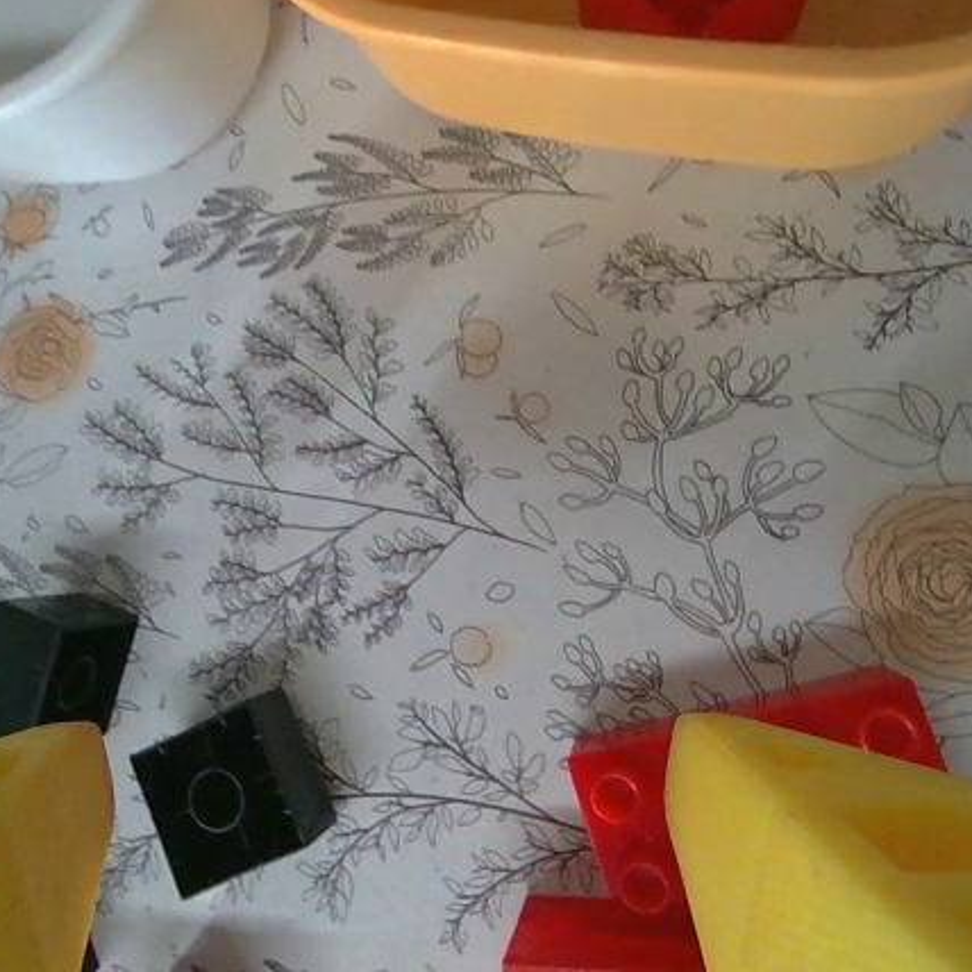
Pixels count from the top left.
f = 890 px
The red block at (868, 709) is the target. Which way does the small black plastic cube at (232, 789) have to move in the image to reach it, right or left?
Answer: right
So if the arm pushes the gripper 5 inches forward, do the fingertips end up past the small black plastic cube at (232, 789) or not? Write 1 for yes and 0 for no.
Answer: 1
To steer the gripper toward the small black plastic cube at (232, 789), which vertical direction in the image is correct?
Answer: down
